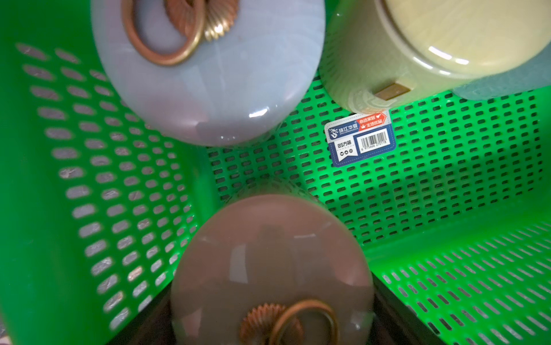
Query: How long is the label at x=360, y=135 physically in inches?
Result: 2.1 in.
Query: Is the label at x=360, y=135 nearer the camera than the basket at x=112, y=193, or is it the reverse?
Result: The basket.
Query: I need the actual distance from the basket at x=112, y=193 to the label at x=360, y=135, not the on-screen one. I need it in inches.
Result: 6.5 in.
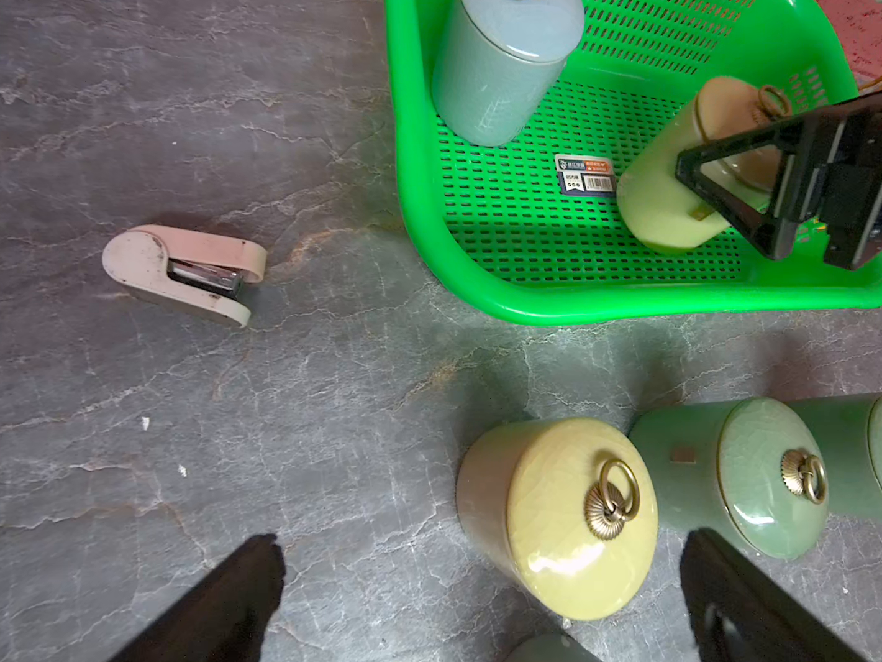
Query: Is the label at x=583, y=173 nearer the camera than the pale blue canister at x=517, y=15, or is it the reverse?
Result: The pale blue canister.
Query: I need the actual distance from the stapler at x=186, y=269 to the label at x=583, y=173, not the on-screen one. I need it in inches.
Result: 11.1 in.
